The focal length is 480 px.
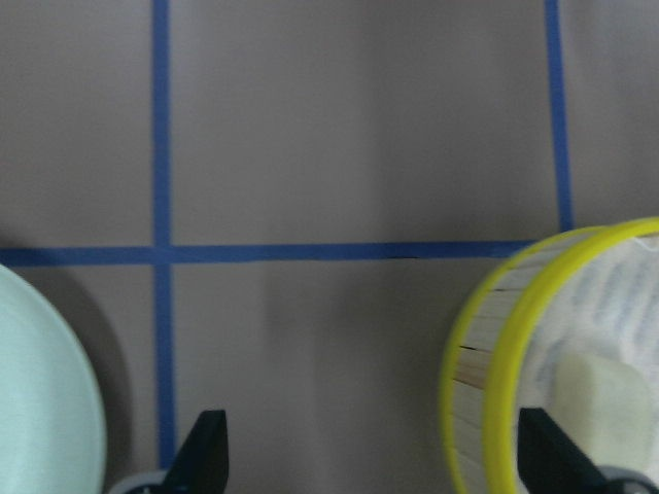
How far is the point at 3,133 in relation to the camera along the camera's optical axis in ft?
0.842

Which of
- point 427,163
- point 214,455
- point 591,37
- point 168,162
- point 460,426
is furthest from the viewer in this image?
point 591,37

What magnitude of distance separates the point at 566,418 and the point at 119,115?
297 mm

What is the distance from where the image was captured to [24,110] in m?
0.259

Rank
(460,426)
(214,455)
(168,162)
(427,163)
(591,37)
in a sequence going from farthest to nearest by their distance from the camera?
1. (591,37)
2. (427,163)
3. (168,162)
4. (460,426)
5. (214,455)

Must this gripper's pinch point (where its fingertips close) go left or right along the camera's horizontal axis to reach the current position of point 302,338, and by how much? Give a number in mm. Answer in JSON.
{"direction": "left", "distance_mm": 30}

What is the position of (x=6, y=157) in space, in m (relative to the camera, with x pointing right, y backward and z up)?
(-0.176, -0.255, 0.048)

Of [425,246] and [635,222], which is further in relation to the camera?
[425,246]

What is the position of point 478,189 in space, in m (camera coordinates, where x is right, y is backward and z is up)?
(0.089, -0.294, 0.035)

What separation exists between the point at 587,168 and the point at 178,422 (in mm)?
291

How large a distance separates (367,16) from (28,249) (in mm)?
237

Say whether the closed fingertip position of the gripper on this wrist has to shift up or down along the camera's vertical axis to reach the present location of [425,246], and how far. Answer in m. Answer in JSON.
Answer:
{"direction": "up", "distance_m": 0.058}

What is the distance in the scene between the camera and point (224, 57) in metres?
0.280

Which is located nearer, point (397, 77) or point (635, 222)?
point (635, 222)

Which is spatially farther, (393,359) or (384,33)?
(384,33)

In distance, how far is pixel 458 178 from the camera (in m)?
0.293

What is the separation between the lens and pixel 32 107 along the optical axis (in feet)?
0.854

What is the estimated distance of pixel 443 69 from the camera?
30.0 centimetres

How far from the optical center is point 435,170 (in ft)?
0.957

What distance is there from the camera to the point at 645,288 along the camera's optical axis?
27.2 centimetres

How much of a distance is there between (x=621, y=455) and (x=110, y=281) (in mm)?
294

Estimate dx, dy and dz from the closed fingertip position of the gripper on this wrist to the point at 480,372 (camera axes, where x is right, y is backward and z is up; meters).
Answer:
(0.059, -0.070, -0.003)

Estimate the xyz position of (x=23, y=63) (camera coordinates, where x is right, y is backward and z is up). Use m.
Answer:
(-0.172, -0.262, 0.101)

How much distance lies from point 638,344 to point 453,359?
0.356 feet

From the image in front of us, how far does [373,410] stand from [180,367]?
109mm

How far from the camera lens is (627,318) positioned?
0.270 meters

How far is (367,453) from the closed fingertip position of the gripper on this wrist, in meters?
0.119
